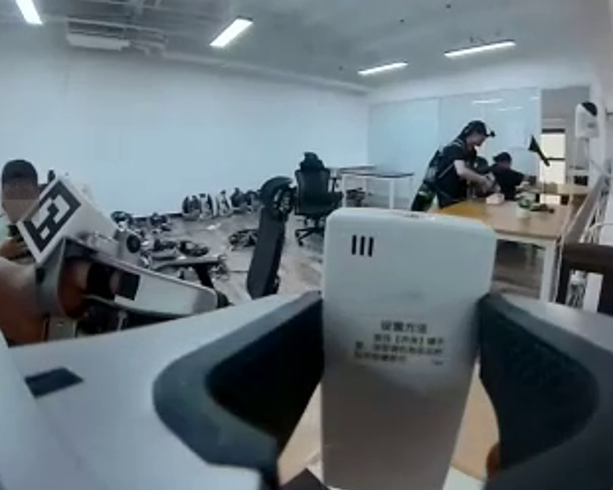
### Depth to the white remote control at pixel (400,338), please. Report lengths in metres.
0.09 m

### distance from the point at (248,234) to the white remote control at pixel (400,338)? Report lengths in metres.
4.17 m

### Say how far the point at (530,85) is from the point at (507,26). Report lengths in metres.
1.21 m

### The point at (248,234) — depth? Report lengths in metres.
4.19 m

